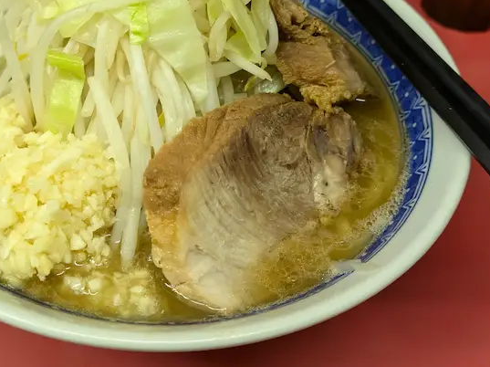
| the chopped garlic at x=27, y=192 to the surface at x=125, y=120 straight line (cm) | 5 |
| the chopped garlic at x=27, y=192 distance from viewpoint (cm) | 25 |
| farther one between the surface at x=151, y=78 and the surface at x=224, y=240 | surface at x=151, y=78 |
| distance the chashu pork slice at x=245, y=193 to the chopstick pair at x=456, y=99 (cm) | 8 |
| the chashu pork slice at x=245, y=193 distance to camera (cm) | 26 |
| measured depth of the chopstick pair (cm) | 26 |
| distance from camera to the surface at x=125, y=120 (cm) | 28 |
